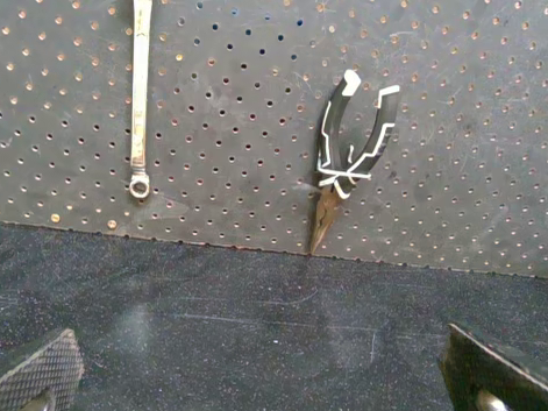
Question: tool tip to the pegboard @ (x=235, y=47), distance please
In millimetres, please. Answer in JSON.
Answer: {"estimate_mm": 259}

